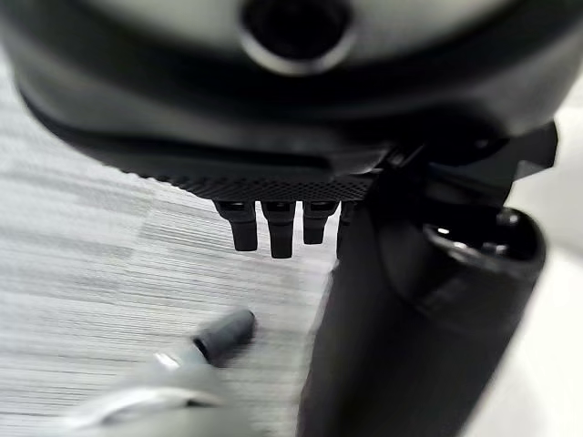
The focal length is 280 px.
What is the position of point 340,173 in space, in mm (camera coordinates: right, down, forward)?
(9, -14, 68)

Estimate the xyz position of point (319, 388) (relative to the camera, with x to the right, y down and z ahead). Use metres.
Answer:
(0.005, 0.050, 0.087)

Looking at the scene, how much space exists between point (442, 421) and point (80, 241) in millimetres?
654

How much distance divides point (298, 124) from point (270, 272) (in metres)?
0.576

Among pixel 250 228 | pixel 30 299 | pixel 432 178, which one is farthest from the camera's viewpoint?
pixel 30 299

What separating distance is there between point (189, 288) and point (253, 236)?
452mm

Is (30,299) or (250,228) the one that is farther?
(30,299)

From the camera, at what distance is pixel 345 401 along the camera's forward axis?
78 mm

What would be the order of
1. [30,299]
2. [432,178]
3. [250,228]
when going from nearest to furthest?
[432,178], [250,228], [30,299]

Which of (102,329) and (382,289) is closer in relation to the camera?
(382,289)

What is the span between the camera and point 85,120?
53 millimetres

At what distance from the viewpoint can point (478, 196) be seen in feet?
0.205

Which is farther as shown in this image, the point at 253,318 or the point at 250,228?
the point at 253,318

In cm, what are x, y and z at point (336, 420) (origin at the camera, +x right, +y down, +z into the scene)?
(1.0, 5.7, 8.3)

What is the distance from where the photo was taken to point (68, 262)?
1.682ft

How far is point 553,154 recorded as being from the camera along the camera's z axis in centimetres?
6.5

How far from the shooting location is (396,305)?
62mm

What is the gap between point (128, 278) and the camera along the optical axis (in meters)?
0.531

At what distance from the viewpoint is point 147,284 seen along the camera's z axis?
0.536 metres

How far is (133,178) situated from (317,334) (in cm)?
63.9

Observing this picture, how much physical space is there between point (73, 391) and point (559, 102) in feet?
2.157

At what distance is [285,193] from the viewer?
3.36 inches
